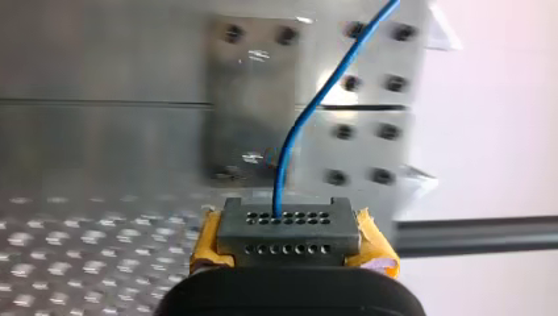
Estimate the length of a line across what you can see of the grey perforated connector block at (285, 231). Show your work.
Actual span ~ 4.1 cm
Endpoints: (219, 231), (358, 231)
Apparent span = 358 - 219 = 139 px
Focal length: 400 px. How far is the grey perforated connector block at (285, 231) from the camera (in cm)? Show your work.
Depth = focal length * actual span / apparent span = 400 * 4.1 / 139 = 11.8 cm
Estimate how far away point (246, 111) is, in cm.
23.0
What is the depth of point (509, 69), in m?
0.289
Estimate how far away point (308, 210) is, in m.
0.127
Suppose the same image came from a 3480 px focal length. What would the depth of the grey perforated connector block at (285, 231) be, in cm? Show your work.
Depth = focal length * actual span / apparent span = 3480 * 4.1 / 139 = 102.6 cm
